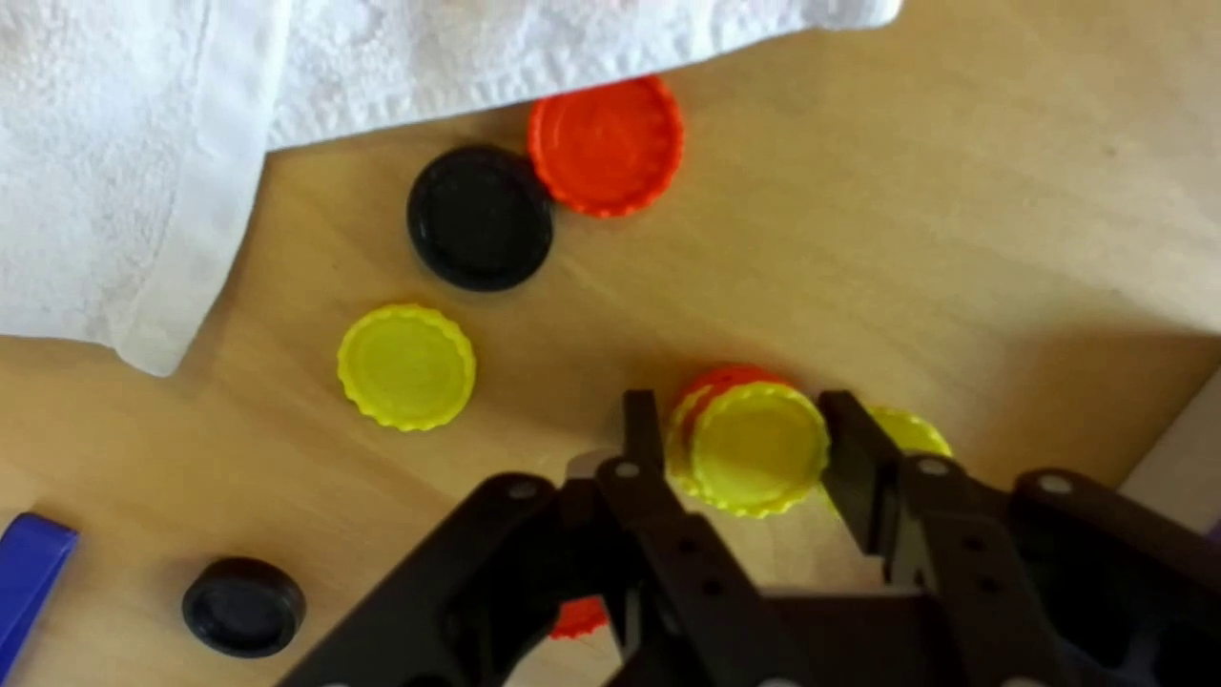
Query: Which way should the white towel at (144, 172) slide to get closer to the centre of the photo, right or left?
a) right
b) left
Result: a
Query: If this photo were cut into a left photo and a right photo, which one, left or right, would the white towel at (144, 172) mostly fit into?
a) right
b) left
Result: b
Query: Coming at the stacked discs from the side opposite the black disc at (481, 217): is that the right or left in the camera image?
a) left
b) right
Result: b
Query: If the stacked discs and the black disc at (481, 217) swapped places, which way would the black disc at (481, 217) have to move across the image, left or right?
a) left
b) right
Result: b
Query: To crop the stacked discs out of the photo while keeping the red disc at (605, 145), which edge should you trim from: bottom or top?
a) top
b) bottom
Result: b
